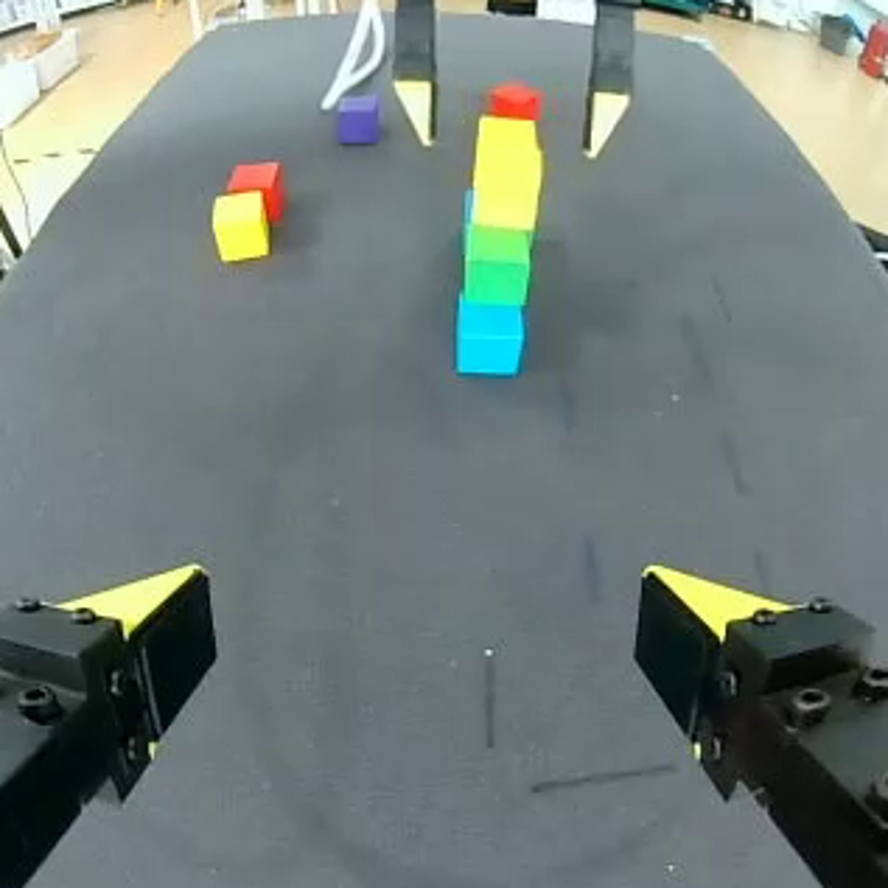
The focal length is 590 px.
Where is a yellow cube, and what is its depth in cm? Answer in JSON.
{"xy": [239, 214], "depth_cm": 33.6}
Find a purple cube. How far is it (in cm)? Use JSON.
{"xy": [357, 116], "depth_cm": 42.8}
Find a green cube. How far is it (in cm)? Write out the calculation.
Position in the image: (494, 250)
Opposite edges: (494, 304), (498, 229)
Size in pixels = √((498 - 494)² + (304 - 229)²) = 75 px
Physical size ≈ 3.6 cm
Distance from the camera = focal length × physical size / size in pixels = 590 × 3.6 / 75 = 28.3 cm
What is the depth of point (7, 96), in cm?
208.6
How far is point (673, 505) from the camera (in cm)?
25.5
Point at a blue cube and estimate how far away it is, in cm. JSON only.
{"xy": [488, 348], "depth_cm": 29.0}
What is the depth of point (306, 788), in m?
0.174
